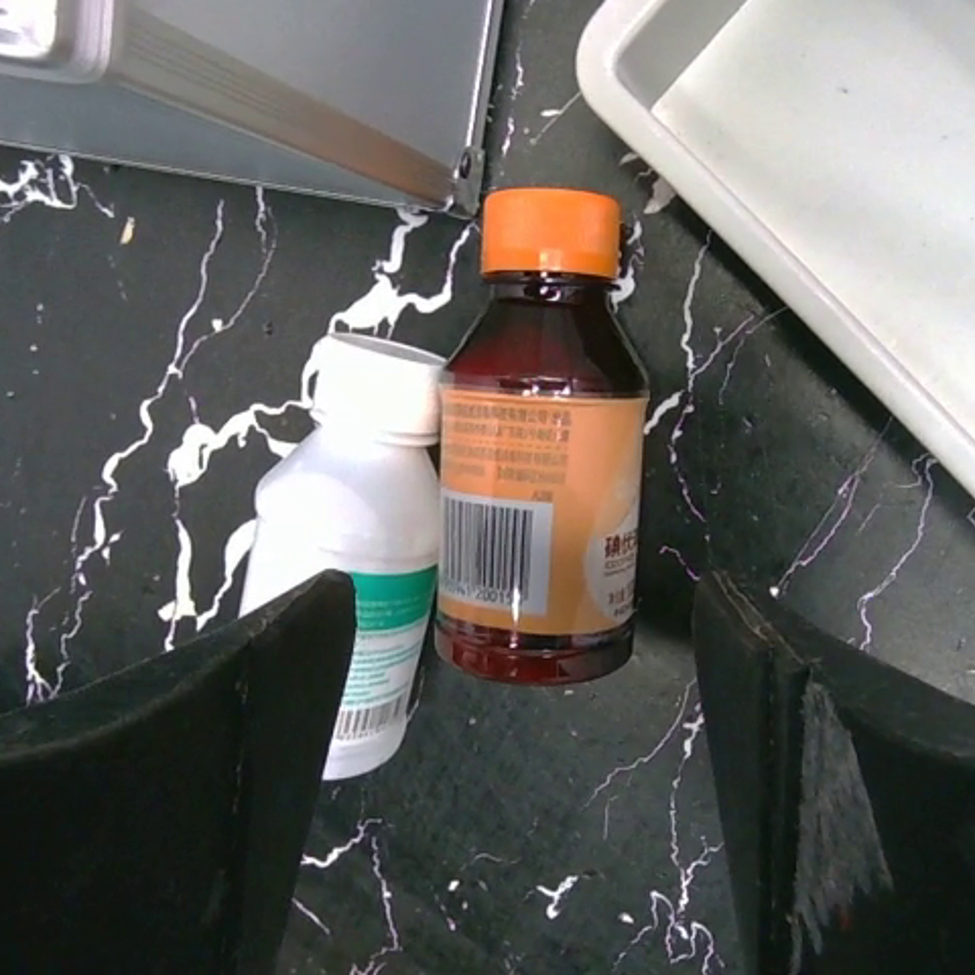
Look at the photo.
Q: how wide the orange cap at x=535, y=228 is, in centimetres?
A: 1.5 centimetres
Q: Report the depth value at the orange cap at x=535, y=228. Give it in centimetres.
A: 15.4 centimetres
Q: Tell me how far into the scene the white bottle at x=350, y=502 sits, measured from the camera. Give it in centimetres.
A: 17.1 centimetres
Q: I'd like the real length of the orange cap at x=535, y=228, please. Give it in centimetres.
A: 2.7 centimetres
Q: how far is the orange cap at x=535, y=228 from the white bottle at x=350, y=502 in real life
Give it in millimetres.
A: 69 millimetres
